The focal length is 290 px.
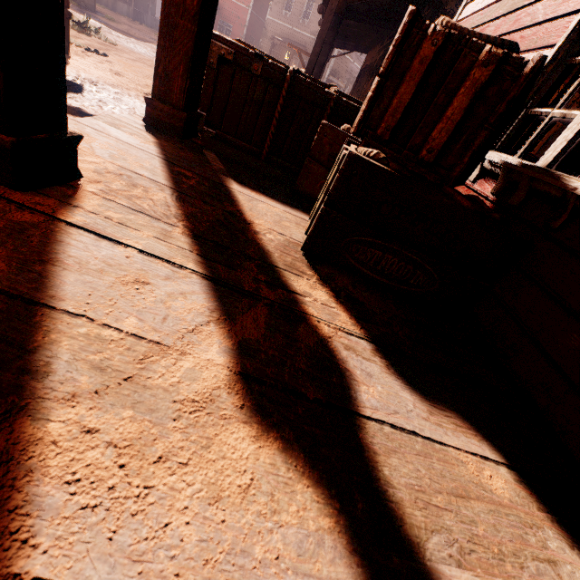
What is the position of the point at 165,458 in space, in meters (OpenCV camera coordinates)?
(-0.28, 0.38, 0.65)

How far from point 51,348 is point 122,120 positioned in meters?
2.22

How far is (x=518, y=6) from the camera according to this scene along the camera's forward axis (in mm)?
2887

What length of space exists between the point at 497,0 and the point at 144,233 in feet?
16.0

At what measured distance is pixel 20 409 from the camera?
0.61 meters

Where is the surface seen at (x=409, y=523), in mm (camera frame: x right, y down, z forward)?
(307, 600, 746)

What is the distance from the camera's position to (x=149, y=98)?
7.71 ft

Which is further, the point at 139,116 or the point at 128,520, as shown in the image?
the point at 139,116

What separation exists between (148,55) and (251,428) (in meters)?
18.0

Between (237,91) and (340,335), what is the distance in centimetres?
271

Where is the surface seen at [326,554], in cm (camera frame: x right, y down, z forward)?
(8, 57, 63)

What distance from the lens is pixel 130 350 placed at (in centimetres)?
81

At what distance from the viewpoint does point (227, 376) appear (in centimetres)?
87

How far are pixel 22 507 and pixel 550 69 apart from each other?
357cm

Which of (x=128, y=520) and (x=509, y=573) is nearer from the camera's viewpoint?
(x=128, y=520)

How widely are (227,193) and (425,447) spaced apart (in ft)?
5.76

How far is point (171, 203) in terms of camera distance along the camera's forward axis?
5.17ft

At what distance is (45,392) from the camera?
0.65 m

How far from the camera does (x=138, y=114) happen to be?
256 cm

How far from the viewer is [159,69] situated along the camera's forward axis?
226 cm

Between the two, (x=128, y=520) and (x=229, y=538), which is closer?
(x=128, y=520)

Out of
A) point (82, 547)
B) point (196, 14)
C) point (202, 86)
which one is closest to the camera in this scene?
point (82, 547)

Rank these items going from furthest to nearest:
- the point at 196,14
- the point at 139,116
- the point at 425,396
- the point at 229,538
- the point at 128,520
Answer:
1. the point at 139,116
2. the point at 196,14
3. the point at 425,396
4. the point at 229,538
5. the point at 128,520
